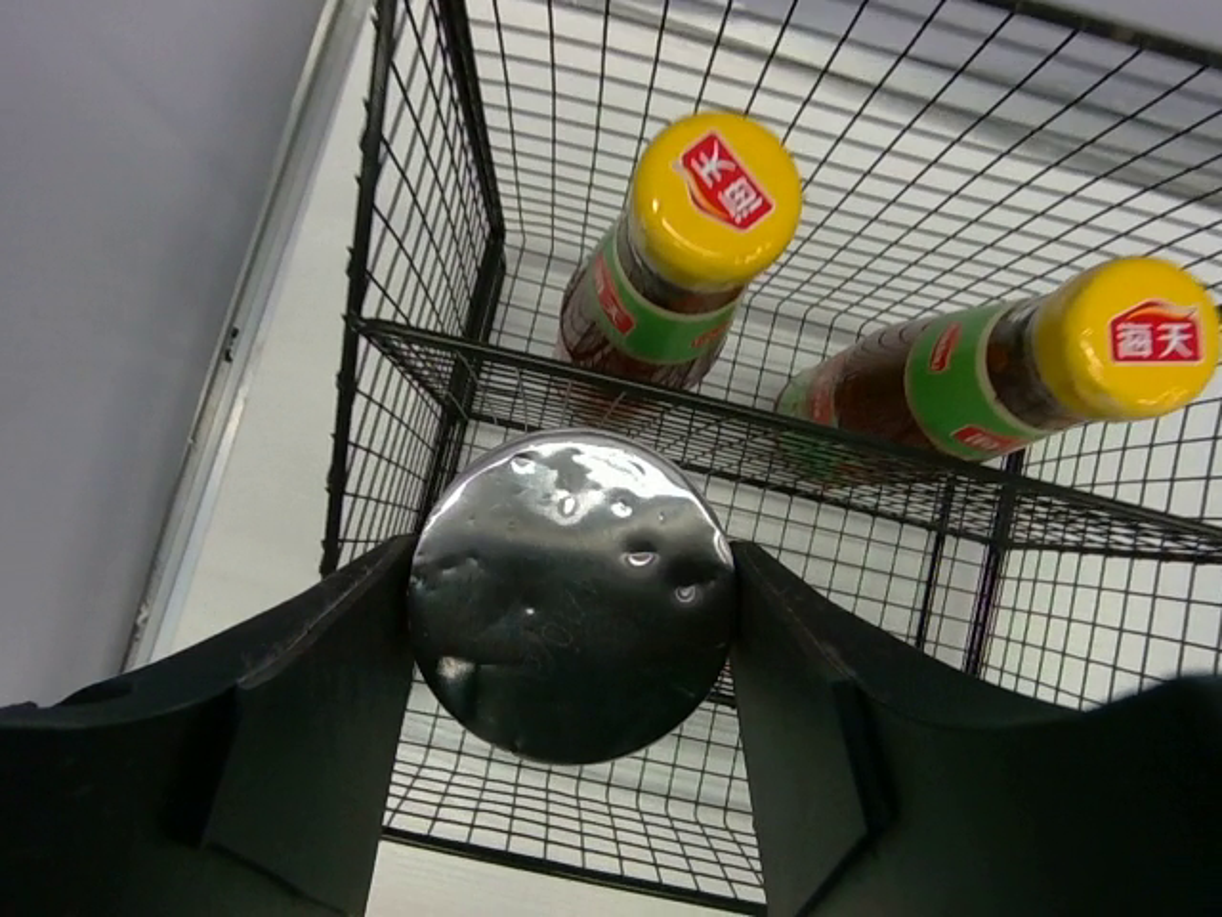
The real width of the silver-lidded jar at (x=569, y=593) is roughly 5 cm.
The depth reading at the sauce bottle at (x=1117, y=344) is 14 cm.
